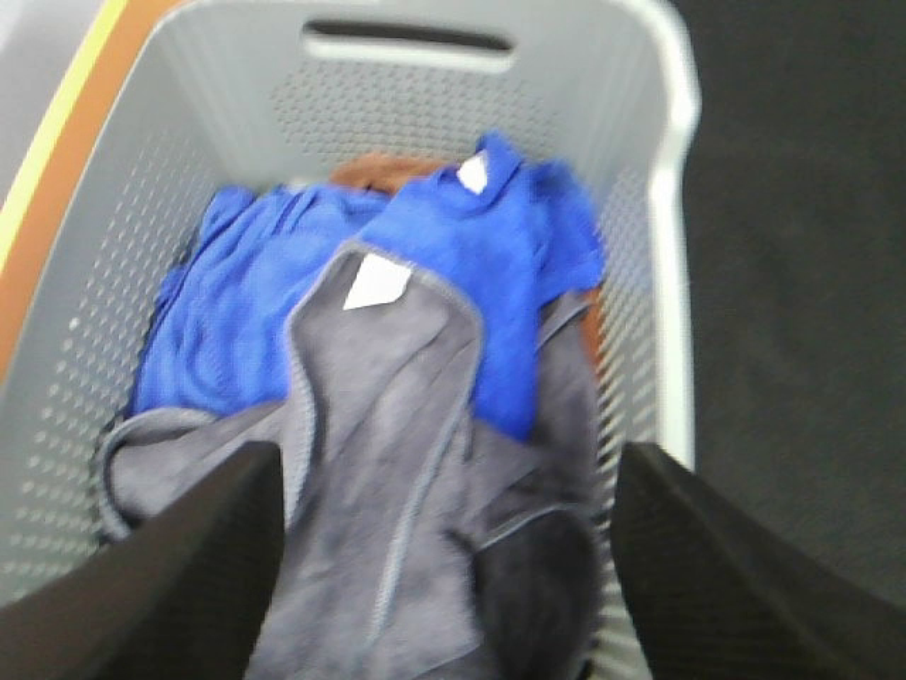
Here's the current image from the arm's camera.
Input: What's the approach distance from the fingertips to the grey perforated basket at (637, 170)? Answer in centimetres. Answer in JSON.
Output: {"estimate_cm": 23.8}
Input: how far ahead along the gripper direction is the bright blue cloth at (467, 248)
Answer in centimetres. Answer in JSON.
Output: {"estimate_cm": 27.7}
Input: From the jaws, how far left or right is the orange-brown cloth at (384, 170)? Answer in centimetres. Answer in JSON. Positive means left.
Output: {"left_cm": 3.8}
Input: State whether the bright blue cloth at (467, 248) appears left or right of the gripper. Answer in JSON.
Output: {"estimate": "right"}
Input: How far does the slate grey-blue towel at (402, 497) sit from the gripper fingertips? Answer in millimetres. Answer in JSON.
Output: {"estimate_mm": 199}
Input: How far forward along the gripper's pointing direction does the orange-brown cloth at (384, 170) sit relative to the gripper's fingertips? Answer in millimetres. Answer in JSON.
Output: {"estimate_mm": 356}
